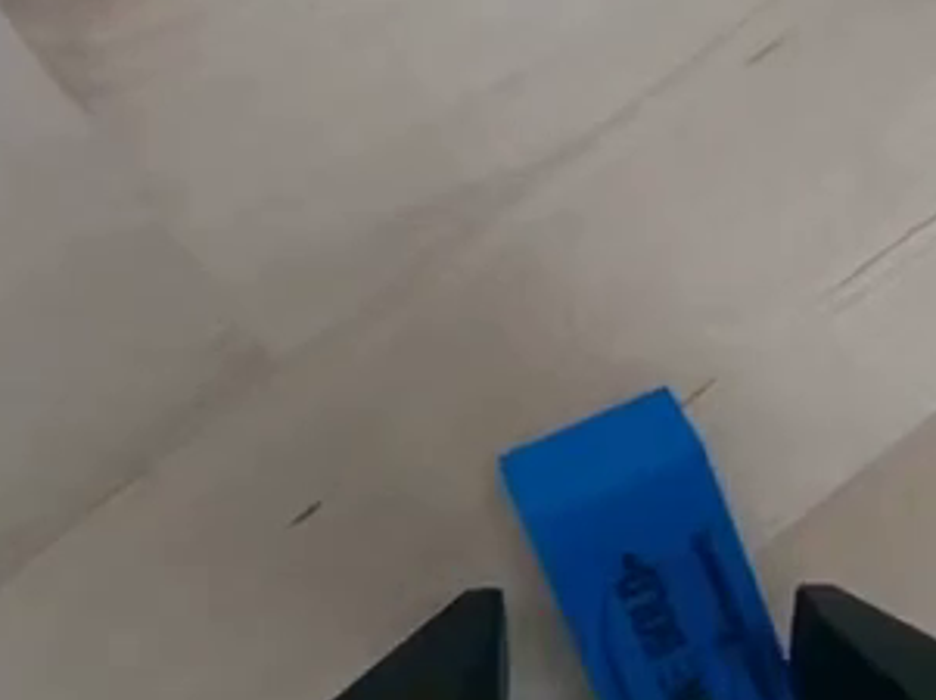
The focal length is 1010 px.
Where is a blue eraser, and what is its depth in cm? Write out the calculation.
Location: (663, 667)
Edge pixels: (585, 669), (759, 594)
Size in the image = sqrt((759 - 585)**2 + (669 - 594)**2) = 189 px
Physical size ~ 1.9 cm
Distance from the camera = focal length * physical size / size in the image = 1010 * 1.9 / 189 = 10.2 cm
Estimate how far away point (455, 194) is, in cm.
10.3
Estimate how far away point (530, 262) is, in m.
0.105
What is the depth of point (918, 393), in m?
0.112
